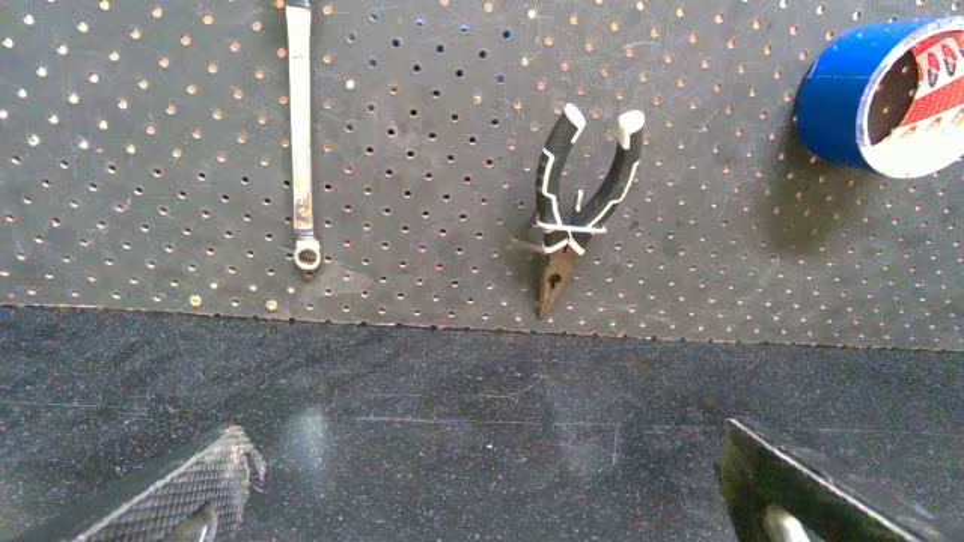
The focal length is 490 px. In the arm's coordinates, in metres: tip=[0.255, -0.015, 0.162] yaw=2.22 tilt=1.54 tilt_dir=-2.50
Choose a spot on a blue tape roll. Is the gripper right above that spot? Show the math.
Blue tape roll: at (851, 66)
Where the gripper would land: below the image
Error right in the image ≈ 0.197 m
Error up in the image ≈ 0.252 m
Image right, in the arm's axes = (cos(yaw), sin(yaw)) = (cos(2.22), sin(2.22)) = (-0.605, 0.797)
Image up, in the arm's axes = (-sin(yaw), cos(yaw)) = (-0.797, -0.605)
Move = error right × image right + error up × image up = 0.197 × (-0.605, 0.797) + 0.252 × (-0.797, -0.605) = (-0.320, 0.005) m
New position = tip + move = (0.255, -0.015) + (-0.320, 0.005) = (-0.065, -0.010) m
Length of the move = √((-0.320)² + 0.005²) = 0.320 m
Lined up (within 0.02 m)? 0.320 ≥ 0.02, so no
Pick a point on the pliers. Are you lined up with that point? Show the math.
Pliers: at (567, 235)
Where the gripper would land: below the image
Error right in the image ≈ 0.055 m
Error up in the image ≈ 0.227 m
Image right, in the arm's axes = (cos(yaw), sin(yaw)) = (cos(2.22), sin(2.22)) = (-0.605, 0.797)
Image up, in the arm's axes = (-sin(yaw), cos(yaw)) = (-0.797, -0.605)
Move = error right × image right + error up × image up = 0.055 × (-0.605, 0.797) + 0.227 × (-0.797, -0.605) = (-0.214, -0.093) m
New position = tip + move = (0.255, -0.015) + (-0.214, -0.093) = (0.041, -0.108) m
Length of the move = √((-0.214)² + (-0.093)²) = 0.233 m
Lined up (within 0.02 m)? 0.233 ≥ 0.02, so no
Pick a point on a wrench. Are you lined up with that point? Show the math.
Wrench: at (303, 85)
Where the gripper would land: below the image
Error right in the image ≈ -0.117 m
Error up in the image ≈ 0.227 m
Image right, in the arm's axes = (cos(yaw), sin(yaw)) = (cos(2.22), sin(2.22)) = (-0.605, 0.797)
Image up, in the arm's axes = (-sin(yaw), cos(yaw)) = (-0.797, -0.605)
Move = error right × image right + error up × image up = -0.117 × (-0.605, 0.797) + 0.227 × (-0.797, -0.605) = (-0.110, -0.231) m
New position = tip + move = (0.255, -0.015) + (-0.110, -0.231) = (0.145, -0.246) m
Length of the move = √((-0.110)² + (-0.231)²) = 0.256 m
Lined up (within 0.02 m)? 0.256 ≥ 0.02, so no
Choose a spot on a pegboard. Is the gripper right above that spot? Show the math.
Pegboard: at (768, 246)
Where the gripper would land: below the image
Error right in the image ≈ 0.219 m
Error up in the image ≈ 0.281 m
Image right, in the arm's axes = (cos(yaw), sin(yaw)) = (cos(2.22), sin(2.22)) = (-0.605, 0.797)
Image up, in the arm's axes = (-sin(yaw), cos(yaw)) = (-0.797, -0.605)
Move = error right × image right + error up × image up = 0.219 × (-0.605, 0.797) + 0.281 × (-0.797, -0.605) = (-0.356, 0.005) m
New position = tip + move = (0.255, -0.015) + (-0.356, 0.005) = (-0.101, -0.010) m
Length of the move = √((-0.356)² + 0.005²) = 0.356 m
Lined up (within 0.02 m)? 0.356 ≥ 0.02, so no
